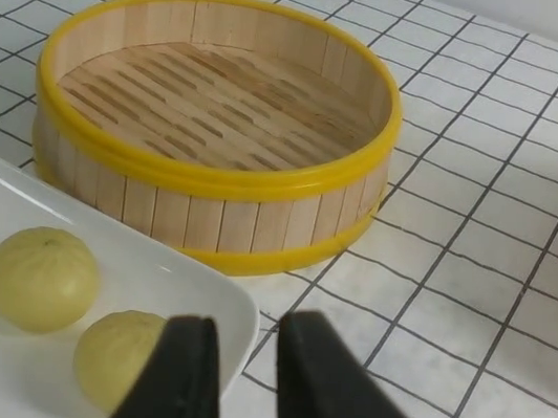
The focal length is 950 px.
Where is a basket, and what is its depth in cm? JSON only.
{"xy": [216, 123], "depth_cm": 58.9}
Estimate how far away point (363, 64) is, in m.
0.607
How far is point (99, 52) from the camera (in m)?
0.626
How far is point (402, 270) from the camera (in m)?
0.544
